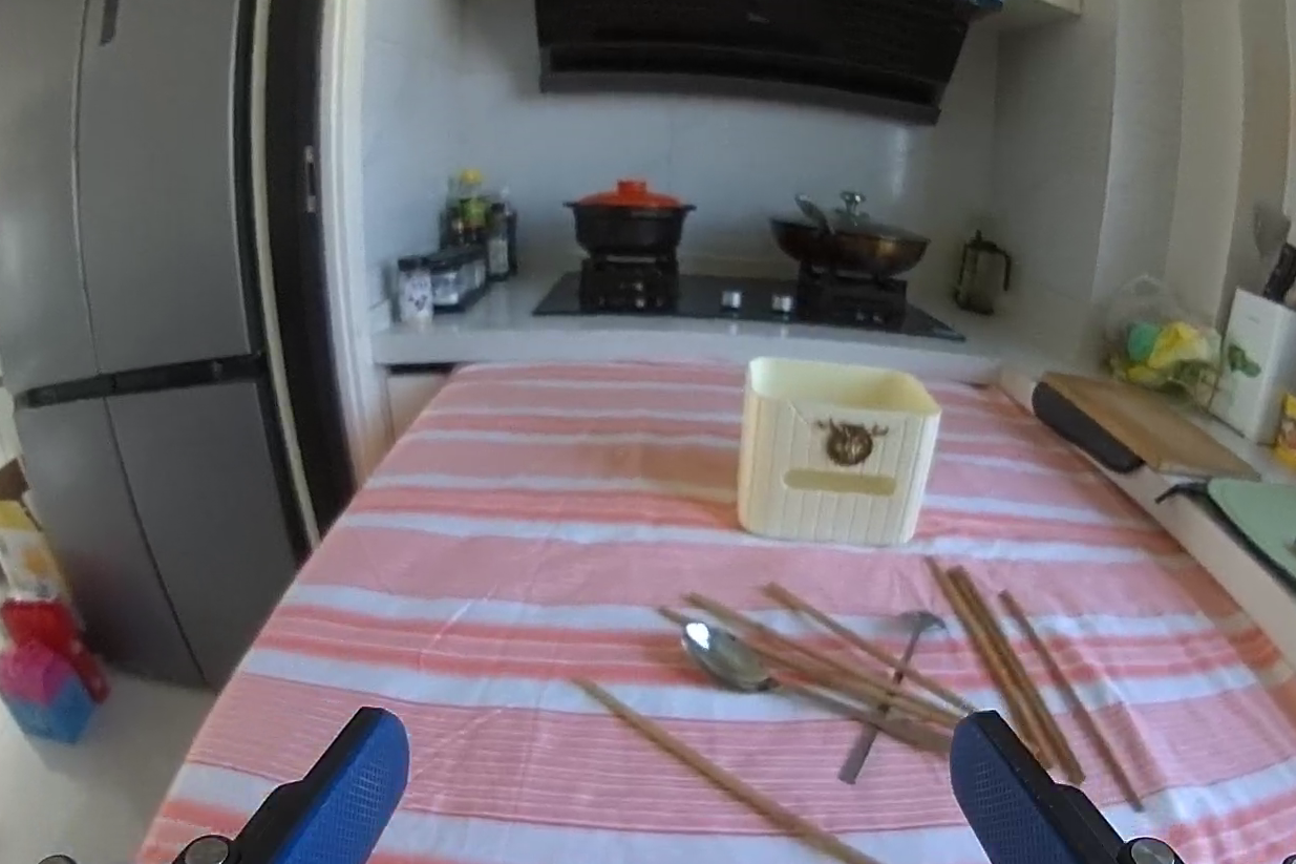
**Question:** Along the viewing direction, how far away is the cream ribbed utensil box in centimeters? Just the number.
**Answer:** 50.8

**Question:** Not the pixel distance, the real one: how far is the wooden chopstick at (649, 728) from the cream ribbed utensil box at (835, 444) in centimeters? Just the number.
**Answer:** 27.2

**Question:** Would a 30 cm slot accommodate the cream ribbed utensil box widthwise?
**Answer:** Yes

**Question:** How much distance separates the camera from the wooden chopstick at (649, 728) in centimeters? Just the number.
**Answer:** 36.9

